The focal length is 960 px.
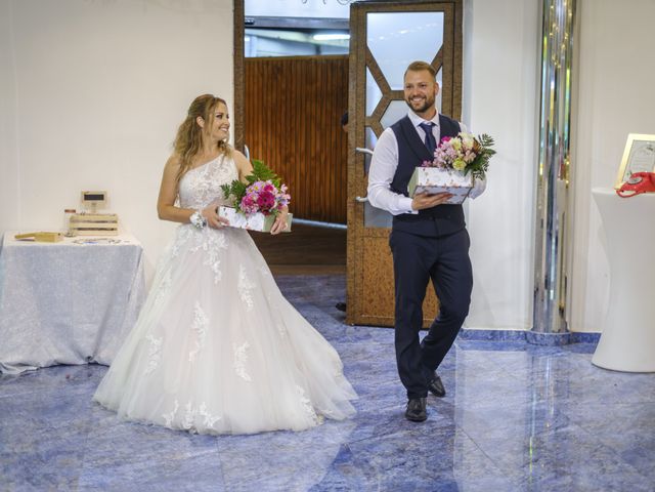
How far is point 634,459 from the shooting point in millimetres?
4246

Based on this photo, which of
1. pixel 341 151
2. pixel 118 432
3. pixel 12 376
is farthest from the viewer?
pixel 341 151

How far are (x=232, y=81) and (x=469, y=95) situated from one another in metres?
1.66

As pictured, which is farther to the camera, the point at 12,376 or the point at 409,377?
the point at 12,376

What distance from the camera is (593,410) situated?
5070mm

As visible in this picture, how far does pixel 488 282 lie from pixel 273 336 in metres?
2.48

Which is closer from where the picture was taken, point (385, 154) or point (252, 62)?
point (385, 154)

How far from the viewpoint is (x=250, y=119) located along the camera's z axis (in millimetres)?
16094

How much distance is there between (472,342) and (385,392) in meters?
1.58

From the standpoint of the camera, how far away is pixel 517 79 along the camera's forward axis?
668 cm

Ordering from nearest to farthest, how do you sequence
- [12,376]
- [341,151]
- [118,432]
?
[118,432], [12,376], [341,151]

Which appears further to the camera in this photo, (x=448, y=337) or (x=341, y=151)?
(x=341, y=151)

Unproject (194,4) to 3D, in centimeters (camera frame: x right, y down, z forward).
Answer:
(-90, -164, 651)

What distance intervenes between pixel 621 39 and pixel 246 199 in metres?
3.37

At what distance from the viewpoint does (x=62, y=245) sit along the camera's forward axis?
581cm

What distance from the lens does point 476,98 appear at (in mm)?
6695

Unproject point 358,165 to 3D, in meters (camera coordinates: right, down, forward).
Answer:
(0.23, -0.60, 7.10)

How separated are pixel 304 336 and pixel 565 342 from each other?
245 cm

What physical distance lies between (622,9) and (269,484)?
440cm

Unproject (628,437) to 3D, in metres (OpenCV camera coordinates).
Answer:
(1.45, 0.92, 4.59)

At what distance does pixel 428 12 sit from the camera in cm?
690

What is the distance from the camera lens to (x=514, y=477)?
4000 millimetres

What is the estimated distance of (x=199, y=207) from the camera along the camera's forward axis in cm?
499
